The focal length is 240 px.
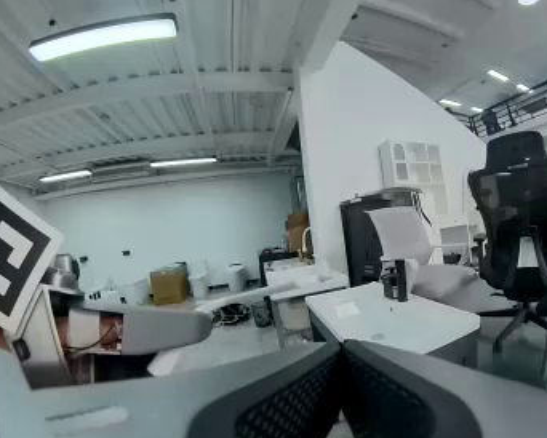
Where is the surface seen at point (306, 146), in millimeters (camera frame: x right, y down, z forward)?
(273, -648, 2091)

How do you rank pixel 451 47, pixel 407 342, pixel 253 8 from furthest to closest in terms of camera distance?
pixel 451 47
pixel 253 8
pixel 407 342

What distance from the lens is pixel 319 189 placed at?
6.817 feet

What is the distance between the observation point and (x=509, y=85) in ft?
11.94

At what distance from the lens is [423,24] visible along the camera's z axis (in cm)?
390.8

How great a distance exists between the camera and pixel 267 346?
7.069ft

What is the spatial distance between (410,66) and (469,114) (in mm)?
2117

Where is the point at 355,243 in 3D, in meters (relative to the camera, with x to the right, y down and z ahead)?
(0.679, 0.210, 1.922)

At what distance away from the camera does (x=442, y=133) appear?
314.8cm

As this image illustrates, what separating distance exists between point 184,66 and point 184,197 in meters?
3.34

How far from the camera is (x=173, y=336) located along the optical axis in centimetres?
16.5

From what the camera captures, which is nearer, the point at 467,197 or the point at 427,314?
the point at 427,314

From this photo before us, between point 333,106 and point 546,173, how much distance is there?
103.55 inches

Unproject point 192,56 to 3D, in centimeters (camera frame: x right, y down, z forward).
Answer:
(-78.6, -142.4, 198.0)

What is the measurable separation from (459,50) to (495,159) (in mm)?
6283

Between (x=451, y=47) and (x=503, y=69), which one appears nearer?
(x=503, y=69)

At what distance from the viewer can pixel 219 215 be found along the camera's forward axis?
5.25m

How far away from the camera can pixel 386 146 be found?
292.7 cm

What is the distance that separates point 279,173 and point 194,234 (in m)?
2.23

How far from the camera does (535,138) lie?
0.64m

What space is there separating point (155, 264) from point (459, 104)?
8.53 metres

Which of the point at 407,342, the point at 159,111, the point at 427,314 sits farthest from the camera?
the point at 159,111

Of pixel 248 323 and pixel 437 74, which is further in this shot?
pixel 437 74
